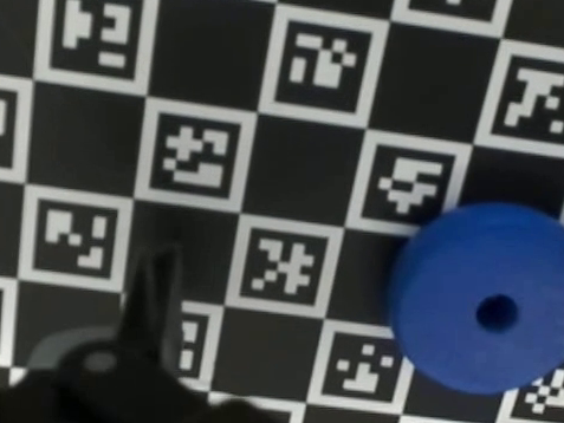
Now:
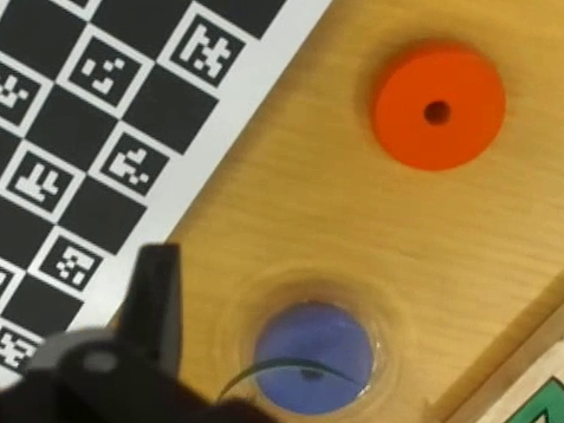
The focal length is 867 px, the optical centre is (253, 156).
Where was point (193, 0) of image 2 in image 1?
out of view
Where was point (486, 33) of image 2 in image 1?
out of view
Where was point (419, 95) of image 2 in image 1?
out of view
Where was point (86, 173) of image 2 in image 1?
out of view
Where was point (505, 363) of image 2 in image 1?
out of view
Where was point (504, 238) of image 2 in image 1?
out of view
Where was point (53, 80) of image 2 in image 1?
out of view
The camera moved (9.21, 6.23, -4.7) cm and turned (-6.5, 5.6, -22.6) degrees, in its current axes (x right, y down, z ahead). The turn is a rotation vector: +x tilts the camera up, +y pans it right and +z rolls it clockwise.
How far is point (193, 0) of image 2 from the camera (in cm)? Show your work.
In image 1: out of view, so can't triangulate
Estimated depth ≈ 22.1 cm
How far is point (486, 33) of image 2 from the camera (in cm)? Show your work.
In image 1: out of view, so can't triangulate
Estimated depth ≈ 24.1 cm
